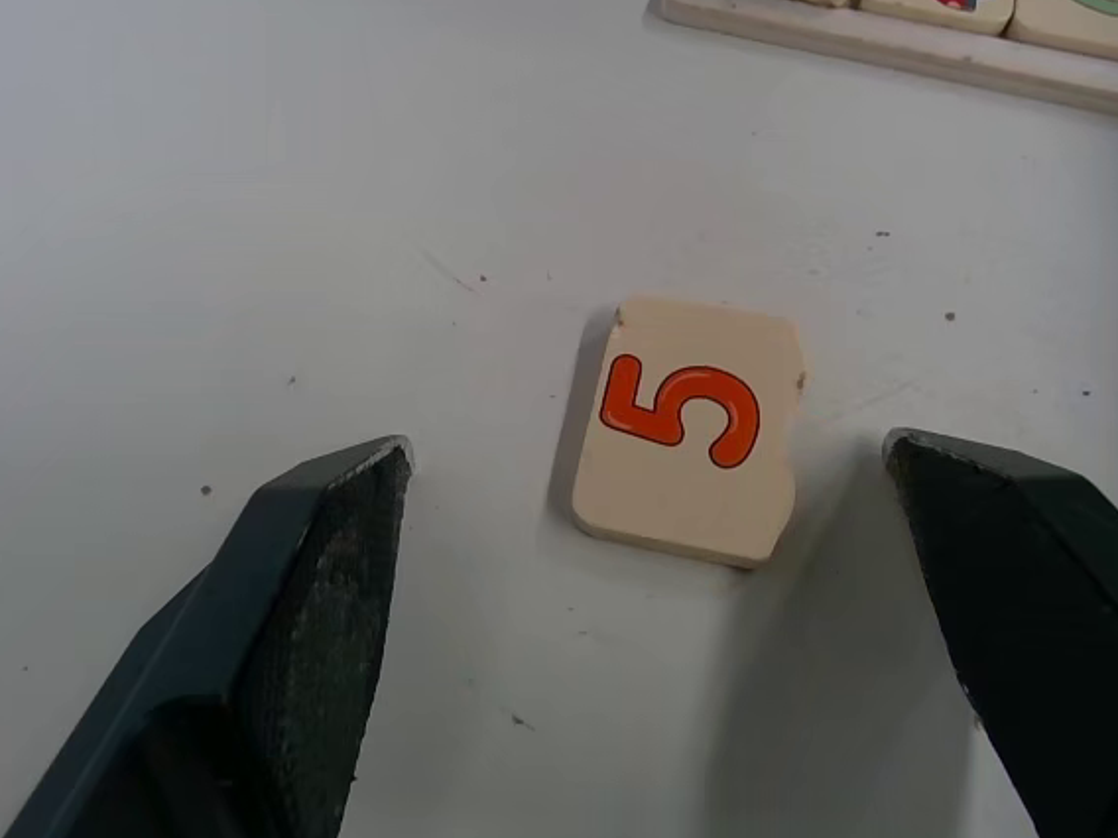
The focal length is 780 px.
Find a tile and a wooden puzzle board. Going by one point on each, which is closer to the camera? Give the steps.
Tile: at (685, 473), depth ≈ 9.9 cm
Wooden puzzle board: at (993, 63), depth ≈ 13.8 cm
Depths: 9.9 < 13.8
Answer: tile
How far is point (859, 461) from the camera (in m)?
0.103
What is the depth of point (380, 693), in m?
0.089
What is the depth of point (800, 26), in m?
0.143
